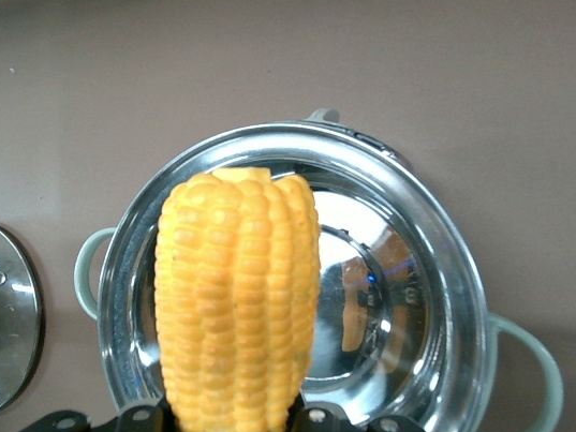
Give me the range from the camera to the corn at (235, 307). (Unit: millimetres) Depth: 106 millimetres.
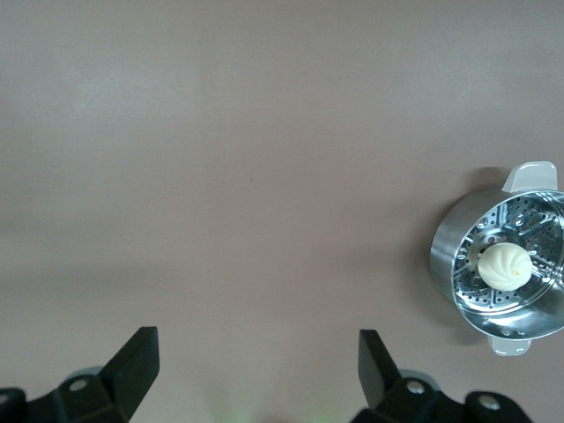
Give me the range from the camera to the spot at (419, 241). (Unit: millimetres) Depth: 570 millimetres.
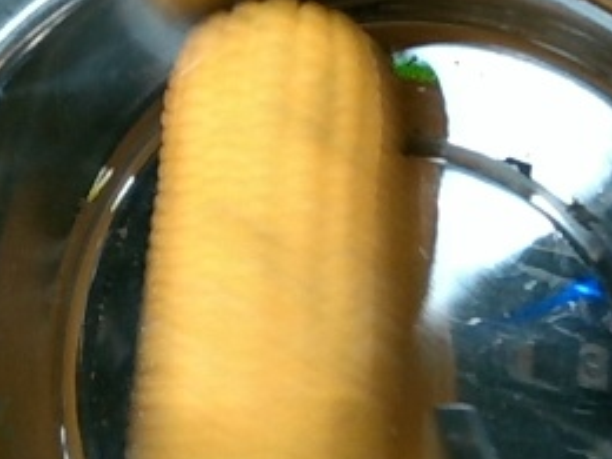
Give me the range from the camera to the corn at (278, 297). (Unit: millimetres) Depth: 185 millimetres.
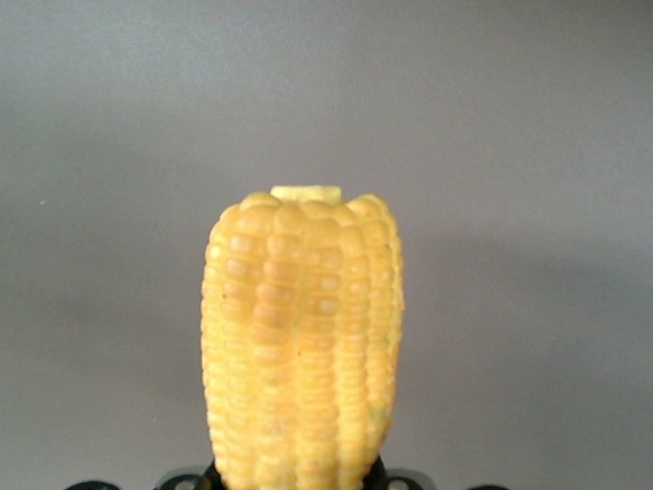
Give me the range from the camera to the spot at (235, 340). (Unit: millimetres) Depth: 107 millimetres.
